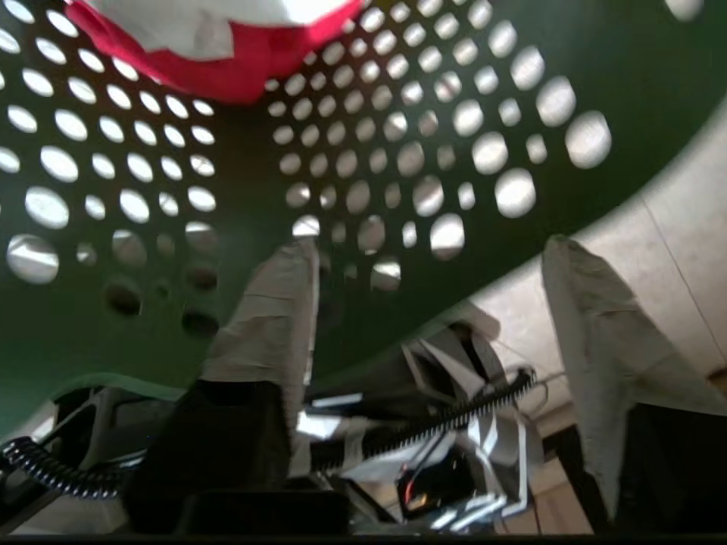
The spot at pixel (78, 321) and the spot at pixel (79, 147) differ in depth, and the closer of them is the spot at pixel (78, 321).
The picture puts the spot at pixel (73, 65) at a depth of 260 millimetres.
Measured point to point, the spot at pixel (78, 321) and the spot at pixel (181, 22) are 178 millimetres apart.
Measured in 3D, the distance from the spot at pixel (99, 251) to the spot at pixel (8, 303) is 49 millimetres.
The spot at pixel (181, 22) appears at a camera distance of 282 millimetres.
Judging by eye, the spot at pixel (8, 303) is 197 millimetres from the camera.
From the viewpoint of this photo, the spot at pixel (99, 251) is 239 millimetres away.
